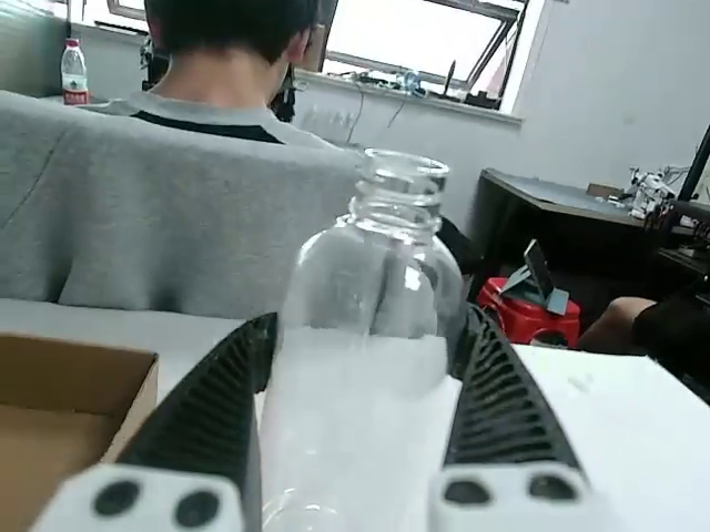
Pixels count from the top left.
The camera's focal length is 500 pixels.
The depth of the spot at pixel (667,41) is 2.15 m.
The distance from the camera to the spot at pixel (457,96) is 2.24 m.
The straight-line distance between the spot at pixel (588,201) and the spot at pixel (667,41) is 0.83 m.
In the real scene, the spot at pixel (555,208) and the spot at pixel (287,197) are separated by 1.54 m, point to point.
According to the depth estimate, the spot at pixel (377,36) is 2.17 m from the camera.
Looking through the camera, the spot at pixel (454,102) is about 2.18 m away.
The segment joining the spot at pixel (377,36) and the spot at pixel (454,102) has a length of 0.44 m.
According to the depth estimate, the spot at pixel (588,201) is 2.00 m from the camera.
